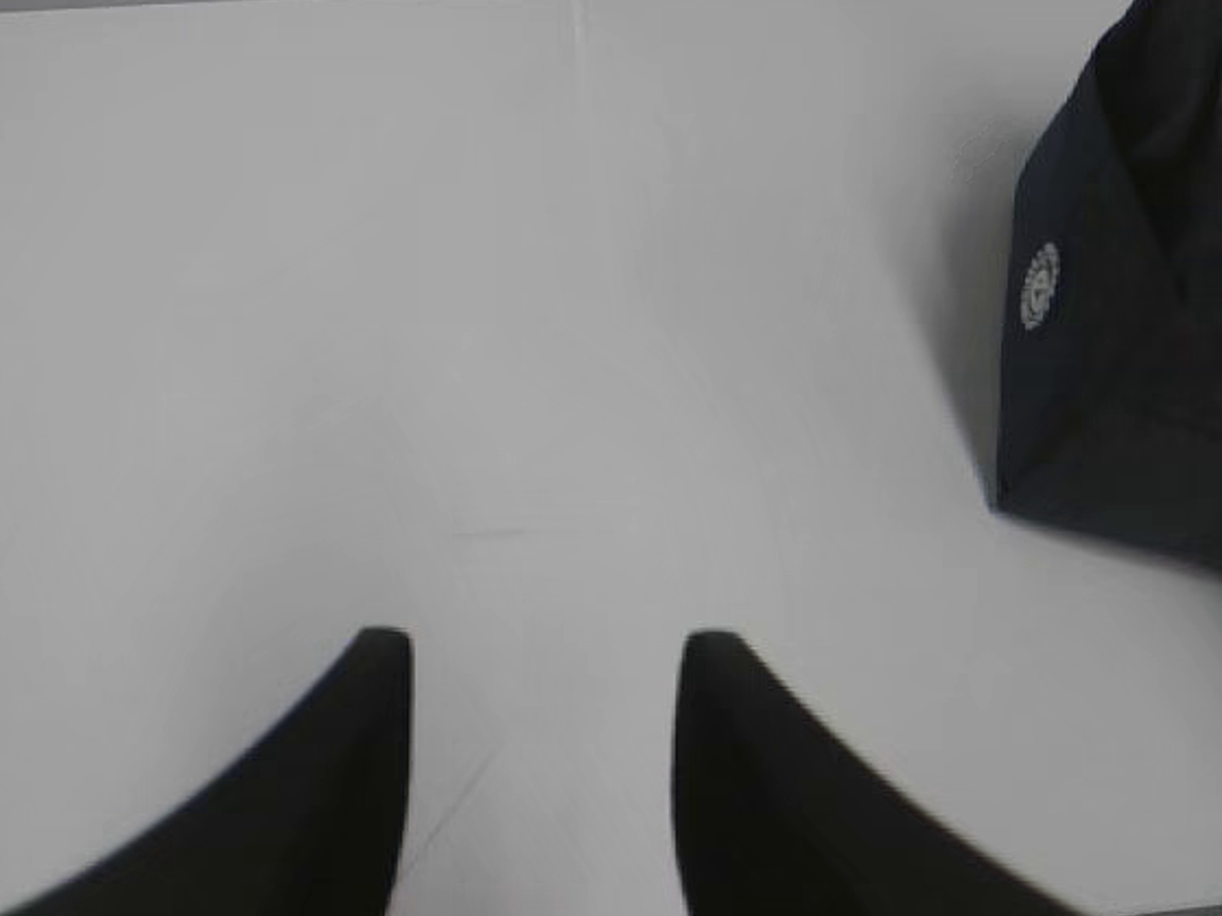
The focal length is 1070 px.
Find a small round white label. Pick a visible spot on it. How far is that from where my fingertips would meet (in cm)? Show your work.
Where the fingertips would meet: pixel (546, 710), depth ~ 12.0 cm
Small round white label: pixel (1041, 287), depth ~ 41.8 cm
Ahead = object depth - fingertip depth = 41.8 - 12.0 = 29.8 cm
Right of the fingertips ~ 19.8 cm
Down from the fingertips ~ -7.6 cm
Distance = sqrt(ahead**2 + right**2 + down**2) = sqrt(29.8**2 + 19.8**2 + (-7.6)**2) = 36.6 cm
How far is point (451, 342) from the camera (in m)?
0.481
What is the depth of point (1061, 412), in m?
0.380
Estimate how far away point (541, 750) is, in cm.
35.4
